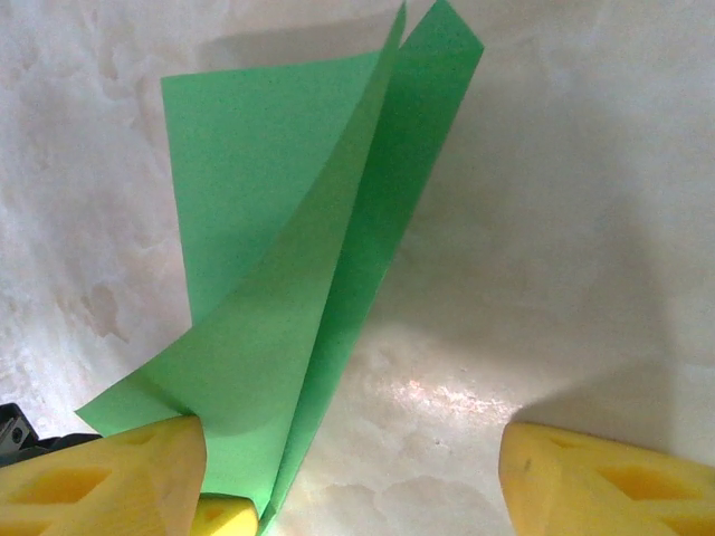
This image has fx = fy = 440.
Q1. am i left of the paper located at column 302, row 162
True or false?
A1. False.

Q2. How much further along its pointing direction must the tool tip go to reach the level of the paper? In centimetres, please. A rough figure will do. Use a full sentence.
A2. In the pointing direction, the distance still to close between the jaws and the paper is 4 cm.

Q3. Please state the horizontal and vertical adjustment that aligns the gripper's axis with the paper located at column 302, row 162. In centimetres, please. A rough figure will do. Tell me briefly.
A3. Move 1 cm left and 5 cm up.

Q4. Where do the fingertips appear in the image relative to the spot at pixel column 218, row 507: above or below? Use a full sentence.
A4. In the image, the fingertips are above the spot at pixel column 218, row 507.

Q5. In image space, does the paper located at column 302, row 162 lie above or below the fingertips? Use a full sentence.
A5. In the frame, the paper located at column 302, row 162 is above the fingertips.

